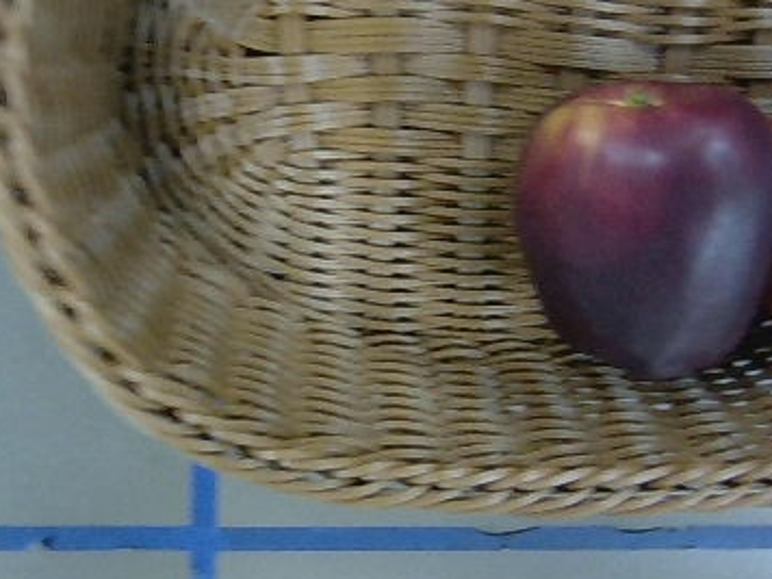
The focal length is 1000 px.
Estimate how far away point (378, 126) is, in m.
0.336
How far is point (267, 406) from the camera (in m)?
0.306
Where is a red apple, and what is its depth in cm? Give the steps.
Pixel: (649, 181)
Endpoints: (649, 83), (649, 378)
Apparent size = 378 − 83 = 295 px
Real size ≈ 8.8 cm
Distance from the camera = focal length × real size ÷ apparent size = 1000 × 8.8 ÷ 295 = 29.8 cm
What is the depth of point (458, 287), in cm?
35.4
